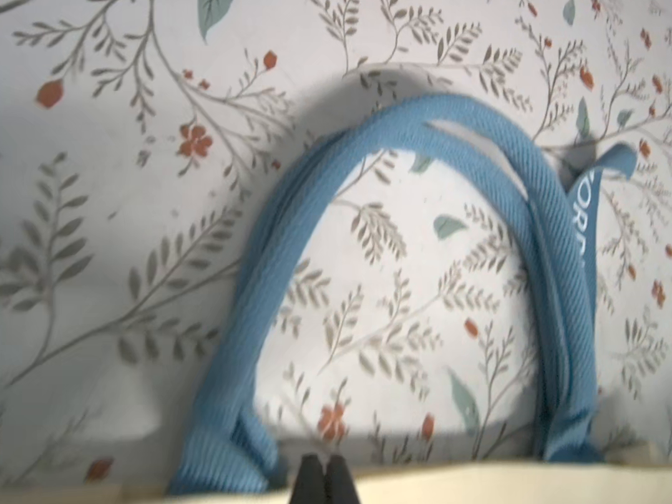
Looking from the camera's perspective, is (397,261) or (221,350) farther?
(397,261)

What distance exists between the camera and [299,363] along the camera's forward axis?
163mm

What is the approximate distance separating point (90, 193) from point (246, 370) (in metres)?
0.076

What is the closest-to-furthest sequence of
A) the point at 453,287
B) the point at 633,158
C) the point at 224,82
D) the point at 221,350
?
the point at 221,350 → the point at 224,82 → the point at 453,287 → the point at 633,158

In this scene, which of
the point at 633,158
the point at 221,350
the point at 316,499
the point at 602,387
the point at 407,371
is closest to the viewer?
the point at 316,499

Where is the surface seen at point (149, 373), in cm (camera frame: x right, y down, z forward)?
(-6.1, 3.7, 13.6)

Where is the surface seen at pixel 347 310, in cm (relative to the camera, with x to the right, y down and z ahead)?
(0.4, 2.3, 17.7)

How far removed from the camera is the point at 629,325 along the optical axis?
275 mm

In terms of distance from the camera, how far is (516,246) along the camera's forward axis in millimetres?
236

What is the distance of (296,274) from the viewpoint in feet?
0.551

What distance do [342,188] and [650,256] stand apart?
249 millimetres

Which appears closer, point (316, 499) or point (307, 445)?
point (316, 499)

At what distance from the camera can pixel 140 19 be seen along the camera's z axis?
15.4cm

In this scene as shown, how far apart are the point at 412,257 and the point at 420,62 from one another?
101mm

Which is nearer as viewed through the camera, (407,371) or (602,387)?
(407,371)

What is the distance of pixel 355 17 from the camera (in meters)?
0.206

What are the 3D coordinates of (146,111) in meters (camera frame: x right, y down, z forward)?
(-0.069, -0.048, 0.149)

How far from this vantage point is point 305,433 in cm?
15.9

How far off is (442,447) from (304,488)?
0.124 m

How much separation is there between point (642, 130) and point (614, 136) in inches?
1.73

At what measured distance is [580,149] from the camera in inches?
11.21

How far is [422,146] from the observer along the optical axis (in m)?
0.206

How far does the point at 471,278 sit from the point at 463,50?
12.5 centimetres
